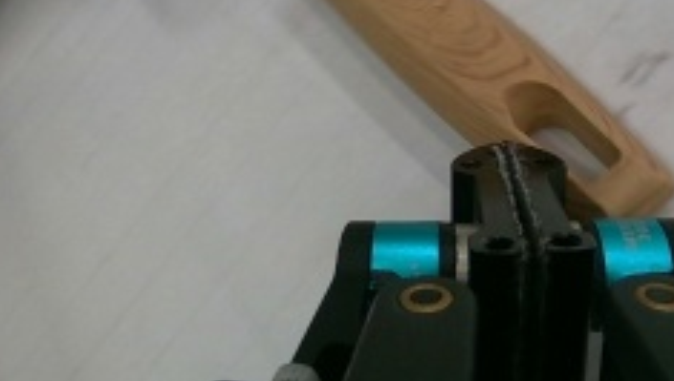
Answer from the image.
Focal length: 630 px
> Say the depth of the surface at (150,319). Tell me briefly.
Around 160 millimetres.
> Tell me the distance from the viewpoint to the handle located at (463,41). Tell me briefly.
About 106 millimetres.
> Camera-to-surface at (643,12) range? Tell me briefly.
109 millimetres from the camera.
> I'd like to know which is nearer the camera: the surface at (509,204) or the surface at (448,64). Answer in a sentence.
The surface at (509,204) is nearer the lens.
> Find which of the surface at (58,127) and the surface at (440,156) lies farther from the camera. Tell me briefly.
the surface at (58,127)
